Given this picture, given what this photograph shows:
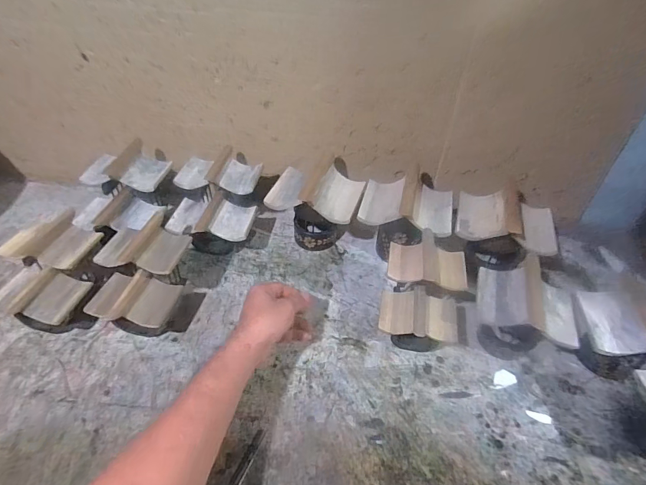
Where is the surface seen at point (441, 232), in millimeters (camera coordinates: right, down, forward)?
(186, -15, 582)

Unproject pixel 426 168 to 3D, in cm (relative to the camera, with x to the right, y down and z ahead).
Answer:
(20.3, -14.5, 73.1)

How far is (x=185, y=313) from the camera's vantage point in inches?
22.87

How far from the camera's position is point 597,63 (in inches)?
24.07

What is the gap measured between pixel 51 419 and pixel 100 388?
0.057m

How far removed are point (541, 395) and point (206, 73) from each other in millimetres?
730

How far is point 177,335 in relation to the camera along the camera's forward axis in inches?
21.76

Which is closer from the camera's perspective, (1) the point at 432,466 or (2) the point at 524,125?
(1) the point at 432,466

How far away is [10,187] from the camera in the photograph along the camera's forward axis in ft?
2.618

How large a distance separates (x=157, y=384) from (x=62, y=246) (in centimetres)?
24.2

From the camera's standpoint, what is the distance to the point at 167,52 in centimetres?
64.8

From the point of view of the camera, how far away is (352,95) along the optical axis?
662mm

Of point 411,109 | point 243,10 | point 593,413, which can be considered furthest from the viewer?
point 411,109

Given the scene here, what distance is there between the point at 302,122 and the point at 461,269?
0.386 m

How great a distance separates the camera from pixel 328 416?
0.472 metres

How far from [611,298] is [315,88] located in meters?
0.562

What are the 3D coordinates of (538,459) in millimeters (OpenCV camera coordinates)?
(261, 262, 442)

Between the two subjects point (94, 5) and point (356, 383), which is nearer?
point (356, 383)

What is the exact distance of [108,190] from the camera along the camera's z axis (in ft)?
2.117

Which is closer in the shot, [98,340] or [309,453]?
[309,453]

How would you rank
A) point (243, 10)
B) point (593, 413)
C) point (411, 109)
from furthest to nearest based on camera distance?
point (411, 109) > point (243, 10) > point (593, 413)

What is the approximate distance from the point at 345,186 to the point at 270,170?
16.5cm

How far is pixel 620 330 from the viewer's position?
477 millimetres
